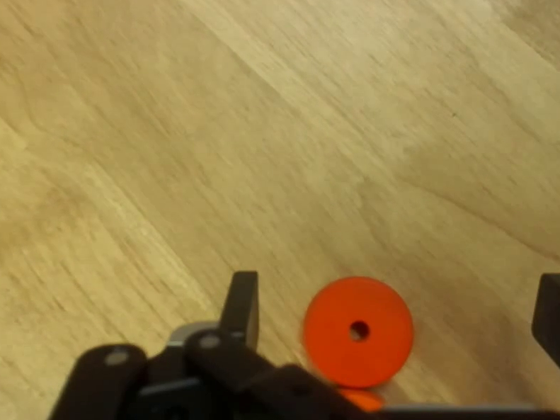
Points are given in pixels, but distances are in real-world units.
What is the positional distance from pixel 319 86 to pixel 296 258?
0.208ft

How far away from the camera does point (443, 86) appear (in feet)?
0.623

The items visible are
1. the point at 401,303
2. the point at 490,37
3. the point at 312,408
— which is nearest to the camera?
the point at 312,408

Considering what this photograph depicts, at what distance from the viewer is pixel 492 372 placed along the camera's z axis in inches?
6.97

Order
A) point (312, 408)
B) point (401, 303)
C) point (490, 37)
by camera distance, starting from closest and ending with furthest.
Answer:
point (312, 408) → point (401, 303) → point (490, 37)

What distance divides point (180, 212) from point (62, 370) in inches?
2.68

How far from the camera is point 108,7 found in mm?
197

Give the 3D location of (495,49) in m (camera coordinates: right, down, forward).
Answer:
(0.080, -0.059, 0.191)

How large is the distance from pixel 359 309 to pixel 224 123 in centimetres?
8.2

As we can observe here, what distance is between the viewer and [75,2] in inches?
7.78

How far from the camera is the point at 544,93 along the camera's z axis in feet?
0.619

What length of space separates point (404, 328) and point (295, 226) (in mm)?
51

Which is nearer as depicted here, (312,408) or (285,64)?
(312,408)

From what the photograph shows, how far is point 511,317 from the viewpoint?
179mm

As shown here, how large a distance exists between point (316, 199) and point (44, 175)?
9.8 centimetres

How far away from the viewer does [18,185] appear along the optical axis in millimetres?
190

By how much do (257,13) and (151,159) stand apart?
6.6 cm

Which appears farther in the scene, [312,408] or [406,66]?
[406,66]

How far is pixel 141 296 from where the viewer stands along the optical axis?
18.4 centimetres

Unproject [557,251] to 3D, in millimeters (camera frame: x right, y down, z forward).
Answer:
(99, 15, 182)

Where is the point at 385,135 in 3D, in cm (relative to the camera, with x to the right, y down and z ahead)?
(3.8, -2.7, 18.8)

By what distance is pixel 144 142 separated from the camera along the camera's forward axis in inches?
7.50

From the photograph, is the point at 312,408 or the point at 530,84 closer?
the point at 312,408
